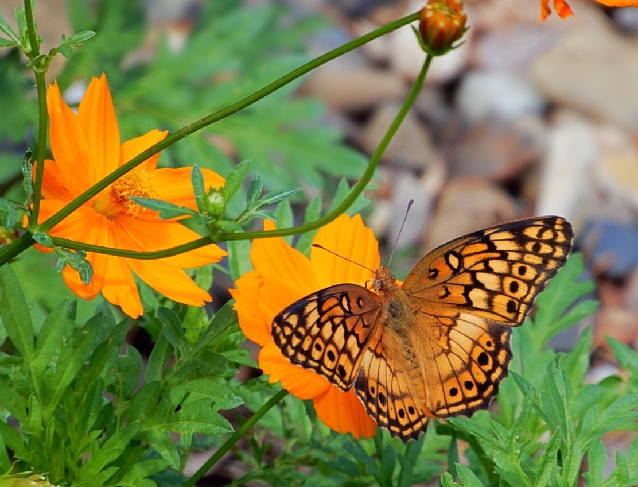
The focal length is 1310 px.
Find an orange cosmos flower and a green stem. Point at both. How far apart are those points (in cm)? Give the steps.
Orange cosmos flower: pixel (113, 206), depth ≈ 26.4 cm
Green stem: pixel (275, 233), depth ≈ 21.7 cm
Gap across the image ≈ 3.5 cm
Depth gap = 26.4 − 21.7 = 4.7 cm
Distance = √(gap across the image² + depth gap²) = √(3.5² + 4.7²) = 5.9 cm
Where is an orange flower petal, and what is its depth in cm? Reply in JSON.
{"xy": [166, 240], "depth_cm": 26.4}
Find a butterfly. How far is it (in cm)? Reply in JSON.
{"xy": [429, 324], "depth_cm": 27.9}
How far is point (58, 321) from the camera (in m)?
0.26
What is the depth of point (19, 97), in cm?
39.7
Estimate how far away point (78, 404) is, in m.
0.26
